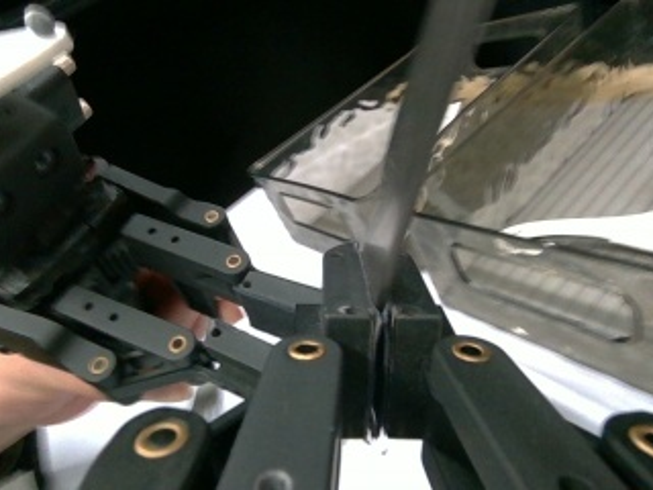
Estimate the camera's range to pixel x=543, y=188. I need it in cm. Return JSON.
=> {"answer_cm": 31.6}
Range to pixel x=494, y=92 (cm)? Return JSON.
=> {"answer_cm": 30.5}
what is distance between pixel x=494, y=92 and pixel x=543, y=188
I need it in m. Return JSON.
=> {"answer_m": 0.076}
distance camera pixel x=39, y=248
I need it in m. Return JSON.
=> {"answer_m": 0.148}
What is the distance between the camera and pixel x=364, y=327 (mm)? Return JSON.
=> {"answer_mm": 76}
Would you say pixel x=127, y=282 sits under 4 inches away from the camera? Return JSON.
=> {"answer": false}
